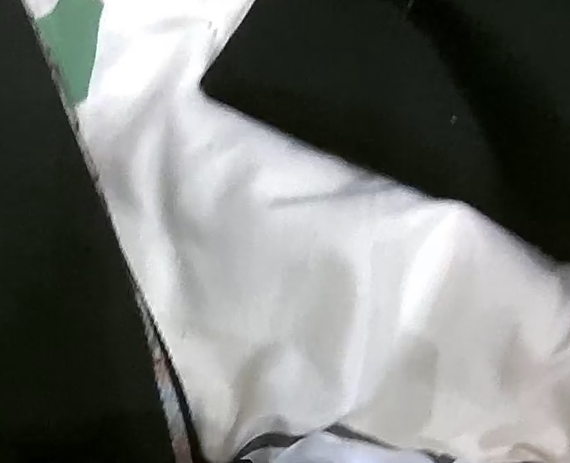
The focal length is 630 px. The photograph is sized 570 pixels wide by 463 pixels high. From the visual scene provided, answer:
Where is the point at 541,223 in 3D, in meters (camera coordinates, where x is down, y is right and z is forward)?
(-0.004, 0.070, 0.162)

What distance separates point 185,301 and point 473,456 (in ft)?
0.294

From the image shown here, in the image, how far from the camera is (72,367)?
14.0 centimetres

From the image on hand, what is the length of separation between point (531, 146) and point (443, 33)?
38 millimetres

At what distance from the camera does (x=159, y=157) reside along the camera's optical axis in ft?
0.608

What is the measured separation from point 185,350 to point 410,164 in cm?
8.0

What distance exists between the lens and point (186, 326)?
6.60 inches

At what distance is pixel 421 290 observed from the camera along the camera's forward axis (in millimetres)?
164

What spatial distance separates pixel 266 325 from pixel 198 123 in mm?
66

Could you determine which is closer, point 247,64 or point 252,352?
point 252,352

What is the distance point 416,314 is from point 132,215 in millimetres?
85

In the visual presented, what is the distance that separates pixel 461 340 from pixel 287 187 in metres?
0.063

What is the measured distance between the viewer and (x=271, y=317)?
0.538 feet

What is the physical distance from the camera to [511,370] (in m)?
0.159

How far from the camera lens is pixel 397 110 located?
0.171 m

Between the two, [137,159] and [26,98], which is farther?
[137,159]

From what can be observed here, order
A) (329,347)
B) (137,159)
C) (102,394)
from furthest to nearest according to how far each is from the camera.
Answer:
(137,159) → (329,347) → (102,394)

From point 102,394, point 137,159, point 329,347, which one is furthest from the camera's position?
point 137,159

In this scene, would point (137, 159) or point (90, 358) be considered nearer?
point (90, 358)

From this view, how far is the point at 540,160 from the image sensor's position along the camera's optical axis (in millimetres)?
155

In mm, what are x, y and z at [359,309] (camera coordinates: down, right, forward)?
(20, 20, 161)

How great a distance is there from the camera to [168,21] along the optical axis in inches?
8.10

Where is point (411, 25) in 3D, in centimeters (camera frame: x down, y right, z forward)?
(-5.9, 3.8, 17.0)
